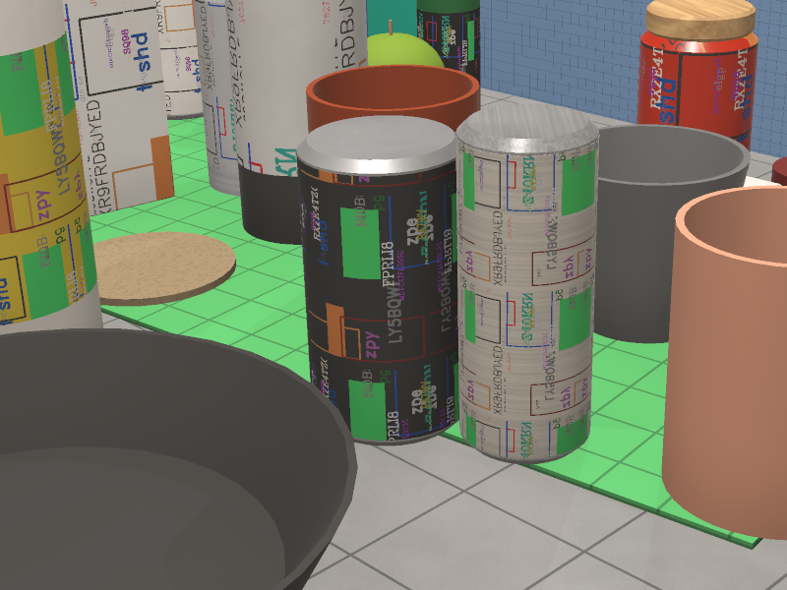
What's the camera depth reading for the spot at (56, 255) (centimetres)? Digits only. 60.1
Measure how far the jar @ (699, 66) and the coaster @ (160, 267) are from each other. (Unit: centimetres) Digits only. 33.1
Compute the depth of the jar @ (699, 66) in camera coordinates. (Unit: centimetres) Digits only. 80.9
Say how far the spot at (713, 435) is from the can @ (382, 273). (Unit: centimetres) Digits only. 13.6
What's the depth to the spot at (357, 427) (centimetres)? Digits only. 56.2
Check: the can @ (382, 273) nearer than 80 centimeters to camera? (yes/no) Yes.
Which has the larger depth value, the coaster @ (160, 267) or the spot at (30, 107)? coaster @ (160, 267)
From the camera, how far is the spot at (688, 192) (centimetres)? Digits only. 60.4
